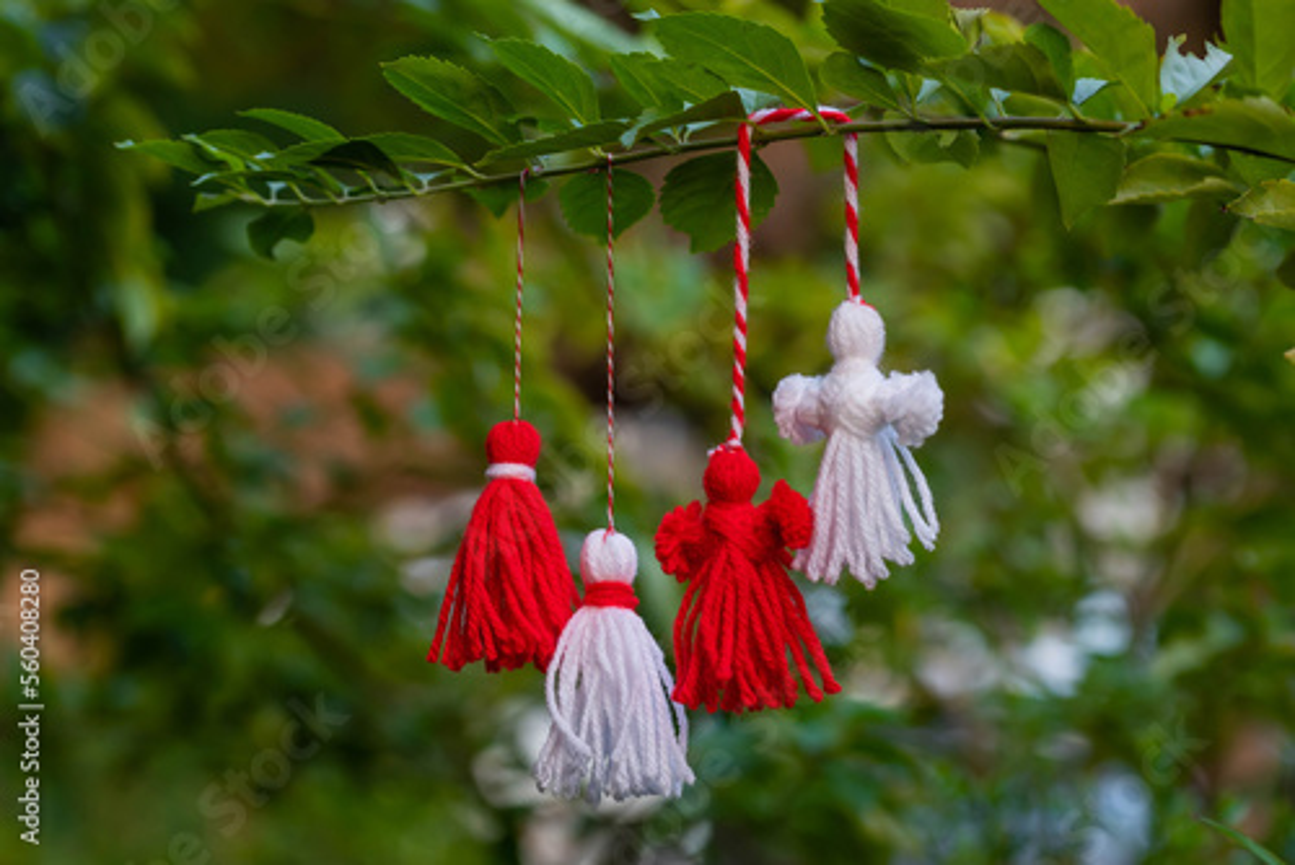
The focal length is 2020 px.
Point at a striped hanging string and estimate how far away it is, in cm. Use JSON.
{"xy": [609, 356], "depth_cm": 60.1}
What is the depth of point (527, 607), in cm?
60.6
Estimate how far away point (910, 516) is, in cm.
57.8
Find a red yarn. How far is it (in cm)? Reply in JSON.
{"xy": [742, 594], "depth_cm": 58.5}
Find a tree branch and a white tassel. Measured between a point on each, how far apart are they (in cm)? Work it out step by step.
Tree branch: pixel (690, 148), depth ~ 60.3 cm
White tassel: pixel (863, 451), depth ~ 58.2 cm
Difference across the image ~ 10.3 cm
Depth difference = 60.3 - 58.2 = 2.1 cm
Total distance = sqrt(difference across the image**2 + depth difference**2) = sqrt(10.3**2 + 2.1**2) = 10.5 cm
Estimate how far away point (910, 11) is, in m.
0.538
